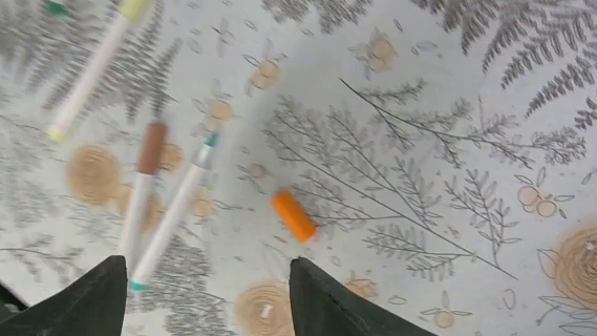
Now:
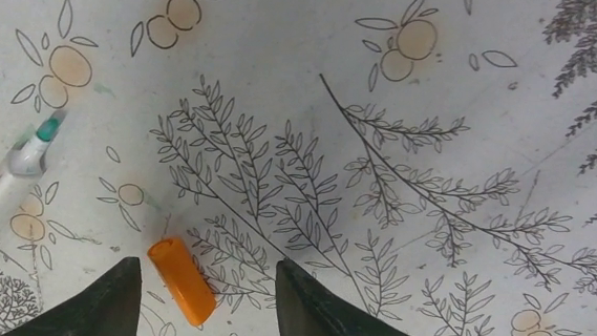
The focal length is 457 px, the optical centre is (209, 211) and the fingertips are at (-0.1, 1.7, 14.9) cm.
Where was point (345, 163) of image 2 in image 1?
[368, 120]
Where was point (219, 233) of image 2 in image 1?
[309, 182]
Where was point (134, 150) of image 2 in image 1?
[255, 144]
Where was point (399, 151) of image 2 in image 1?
[394, 105]
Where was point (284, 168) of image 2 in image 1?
[336, 132]
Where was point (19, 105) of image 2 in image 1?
[195, 136]
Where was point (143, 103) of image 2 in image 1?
[257, 118]
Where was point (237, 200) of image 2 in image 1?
[315, 158]
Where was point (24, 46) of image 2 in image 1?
[197, 106]
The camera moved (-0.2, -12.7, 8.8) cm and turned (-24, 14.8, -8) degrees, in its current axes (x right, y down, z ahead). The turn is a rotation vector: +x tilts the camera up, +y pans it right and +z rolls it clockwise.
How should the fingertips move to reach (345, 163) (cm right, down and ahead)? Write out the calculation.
Match in image 1: (368, 120)
Lens distortion: small
Corrected for the turn = (368, 120) rotated by (24, -14.8, 8) degrees = (286, -78)
Shift in y = -78 - 163 = -241 px
Pixels from centre = -78 - 211 = -289 px
Depth = (focal length * move down - pixels from centre * move ahead) / shift = (457 * (-12.7) - (-289) * 8.8) / (-241) = (-5803.9 - (-2543.2)) / (-241) = -3260.7 / (-241) = 13.5 cm
Right of the camera = (x - centre x) * depth / focal length = (345 - 209) * 13.5 / 457 = 4.0 cm
Down from the camera = (y - centre y) * depth / focal length = (163 - 211) * 13.5 / 457 = -1.4 cm
Offset = (right, down, depth) - fingertips = (4.0, -1.4, 13.5) - (-0.1, 1.7, 14.9) = (4.1, -3.1, -1.4) cm
Between the fingers? no
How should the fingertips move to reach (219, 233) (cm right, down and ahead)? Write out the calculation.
Match in image 1: (309, 182)
Lens distortion: small
Corrected for the turn = (309, 182) rotated by (24, -14.8, 8) degrees = (210, -17)
Shift in y = -17 - 233 = -250 px
Pixels from centre = -17 - 211 = -228 px
Depth = (focal length * move down - pixels from centre * move ahead) / shift = (457 * (-12.7) - (-228) * 8.8) / (-250) = (-5803.9 - (-2006.4)) / (-250) = -3797.5 / (-250) = 15.2 cm
Right of the camera = (x - centre x) * depth / focal length = (219 - 209) * 15.2 / 457 = 0.3 cm
Down from the camera = (y - centre y) * depth / focal length = (233 - 211) * 15.2 / 457 = 0.7 cm
Offset = (right, down, depth) - fingertips = (0.3, 0.7, 15.2) - (-0.1, 1.7, 14.9) = (0.4, -1.0, 0.3) cm
Between the fingers? maybe
